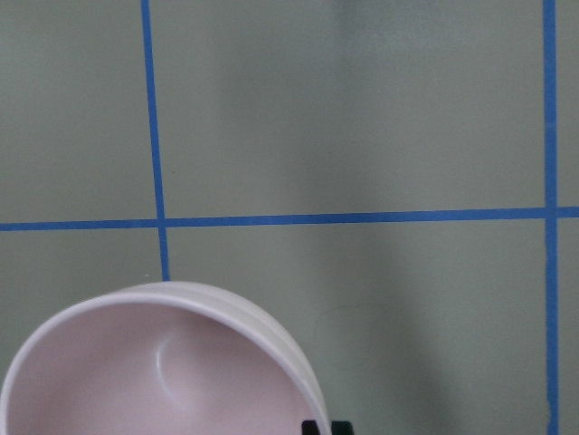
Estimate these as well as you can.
How far does the surface at (346,361) lie from the point of view of this shot?
1) 44.6 cm 2) 20.4 cm
1

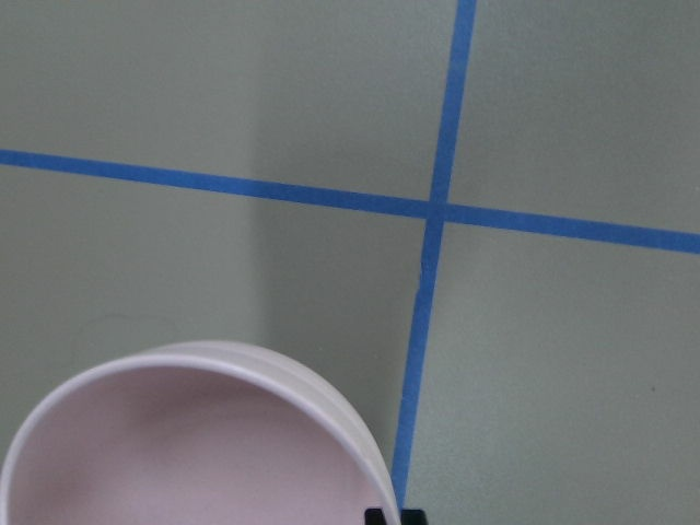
How far does the surface at (643,374) lie from the point of view of this shot?
1) 52.3 cm 2) 26.9 cm 3) 101.8 cm
2

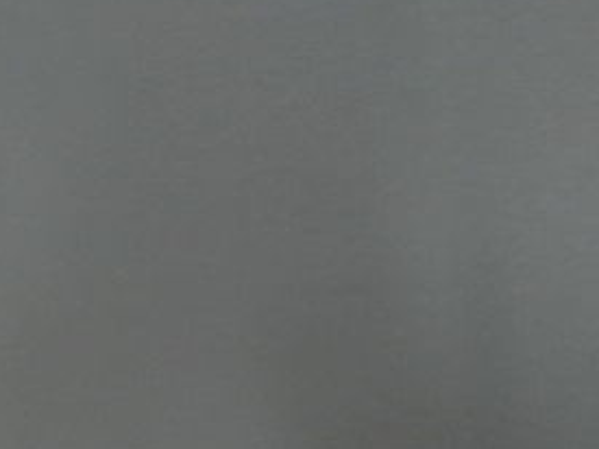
How far does the surface at (11,127) lie from the point of view of this shot?
1) 14.4 cm 2) 28.8 cm
2

